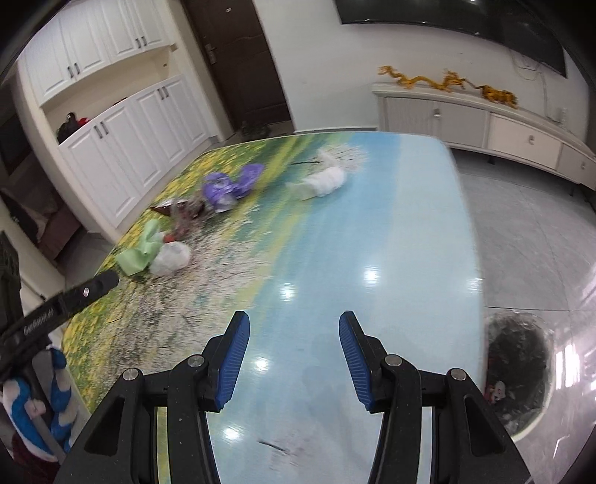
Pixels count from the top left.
* **the spot at pixel (387, 270) range from camera (centimeters):** 18.7
* **the spot at pixel (335, 91)-the spot at pixel (373, 245) closer to camera:** spot at pixel (373, 245)
* **the spot at pixel (232, 200) depth value (centimeters):** 30.0
* **camera depth of the spot at pixel (252, 449) (centimeters):** 11.9
* **the spot at pixel (174, 208) or the spot at pixel (467, 222) nearer camera:** spot at pixel (467, 222)
* **the spot at pixel (335, 91) → the spot at pixel (252, 449) length (centimeters):** 161.1
* **real distance the spot at pixel (232, 200) to the spot at pixel (387, 270) (centimeters):** 22.0
